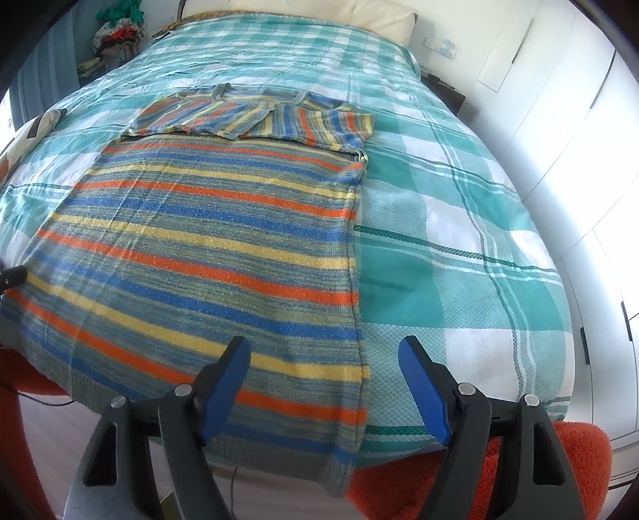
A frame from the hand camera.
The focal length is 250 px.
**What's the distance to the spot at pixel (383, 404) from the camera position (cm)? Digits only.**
13.8

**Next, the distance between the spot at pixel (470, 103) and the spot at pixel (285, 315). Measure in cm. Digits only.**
217.7

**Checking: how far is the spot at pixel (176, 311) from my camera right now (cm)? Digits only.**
14.2

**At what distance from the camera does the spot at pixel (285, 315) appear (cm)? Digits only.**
15.8

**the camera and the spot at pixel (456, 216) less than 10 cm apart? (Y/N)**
N

